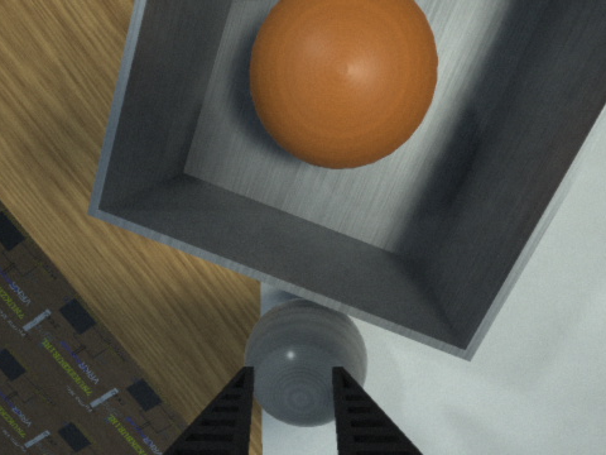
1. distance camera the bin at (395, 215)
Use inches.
Approx. 8.0 in
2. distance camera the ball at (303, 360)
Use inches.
Approx. 6.7 in
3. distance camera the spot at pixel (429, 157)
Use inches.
Approx. 7.7 in
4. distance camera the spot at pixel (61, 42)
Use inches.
Approx. 7.8 in
